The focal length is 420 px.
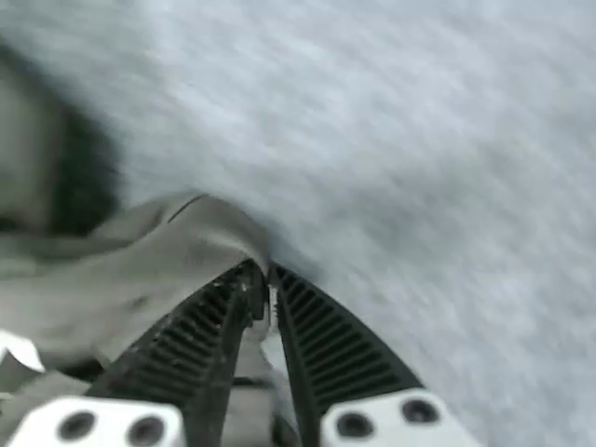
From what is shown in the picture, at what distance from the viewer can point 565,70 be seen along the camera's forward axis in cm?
12.1

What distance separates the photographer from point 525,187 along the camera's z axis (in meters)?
0.139

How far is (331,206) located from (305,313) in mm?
51

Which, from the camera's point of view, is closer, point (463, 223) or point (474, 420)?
point (463, 223)

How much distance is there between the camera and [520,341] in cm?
17.2

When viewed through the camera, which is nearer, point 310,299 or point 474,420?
point 310,299

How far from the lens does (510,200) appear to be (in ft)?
0.466

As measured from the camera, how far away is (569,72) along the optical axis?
121 mm

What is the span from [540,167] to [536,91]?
25 mm

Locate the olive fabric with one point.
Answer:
(121, 271)

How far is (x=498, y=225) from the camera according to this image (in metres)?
0.147

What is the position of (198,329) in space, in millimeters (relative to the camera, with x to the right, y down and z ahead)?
(-22, 27, 100)

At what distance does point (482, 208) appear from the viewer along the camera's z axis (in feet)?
0.471

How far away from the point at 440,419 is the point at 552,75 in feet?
0.334

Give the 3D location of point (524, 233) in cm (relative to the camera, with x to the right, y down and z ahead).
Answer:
(8.1, 0.6, 14.8)

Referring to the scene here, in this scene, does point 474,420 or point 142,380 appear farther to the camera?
point 474,420

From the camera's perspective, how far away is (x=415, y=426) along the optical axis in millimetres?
74

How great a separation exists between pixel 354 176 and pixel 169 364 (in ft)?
0.275
